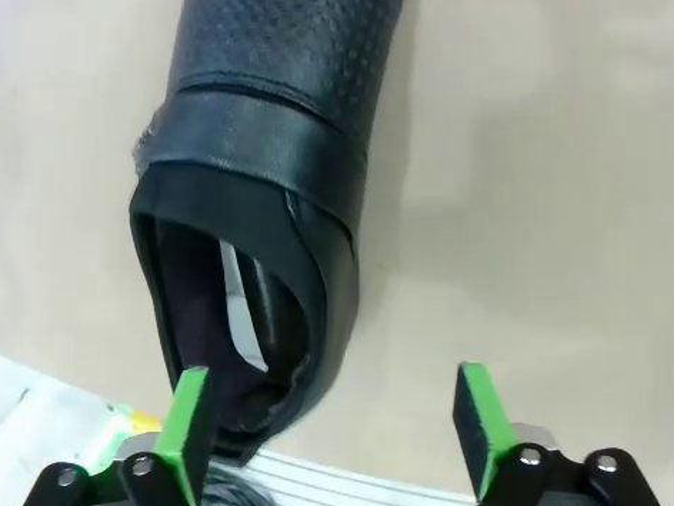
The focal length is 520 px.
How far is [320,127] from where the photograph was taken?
0.478ft

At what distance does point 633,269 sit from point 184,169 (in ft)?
0.619

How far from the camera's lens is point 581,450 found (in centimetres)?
25.7

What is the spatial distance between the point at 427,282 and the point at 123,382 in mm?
238

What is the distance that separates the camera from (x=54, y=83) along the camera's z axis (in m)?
0.252

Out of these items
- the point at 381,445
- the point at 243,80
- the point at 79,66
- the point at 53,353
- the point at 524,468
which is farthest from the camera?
the point at 53,353

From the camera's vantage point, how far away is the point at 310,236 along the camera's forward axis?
0.146m

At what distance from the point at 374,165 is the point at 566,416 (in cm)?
16.6

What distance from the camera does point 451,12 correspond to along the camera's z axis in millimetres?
183

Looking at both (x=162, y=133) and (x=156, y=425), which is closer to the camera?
(x=162, y=133)

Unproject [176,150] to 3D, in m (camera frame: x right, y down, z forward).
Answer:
(-0.045, -0.028, 0.138)

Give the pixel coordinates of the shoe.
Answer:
[272, 127]

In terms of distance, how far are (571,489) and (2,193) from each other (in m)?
0.362

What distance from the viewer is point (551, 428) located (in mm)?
256

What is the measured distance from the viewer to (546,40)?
6.96 inches

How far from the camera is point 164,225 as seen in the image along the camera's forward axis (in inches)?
6.88

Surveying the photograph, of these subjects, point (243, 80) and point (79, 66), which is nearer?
point (243, 80)

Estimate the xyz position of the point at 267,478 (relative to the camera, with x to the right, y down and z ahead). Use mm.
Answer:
(-80, 264, 567)
